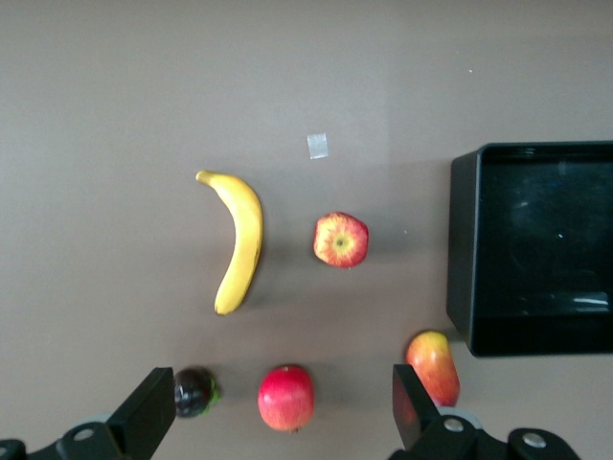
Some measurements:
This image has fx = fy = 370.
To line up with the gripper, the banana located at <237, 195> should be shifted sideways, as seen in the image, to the right.
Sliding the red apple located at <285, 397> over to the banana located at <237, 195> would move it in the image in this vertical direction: up.
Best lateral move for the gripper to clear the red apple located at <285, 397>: right.
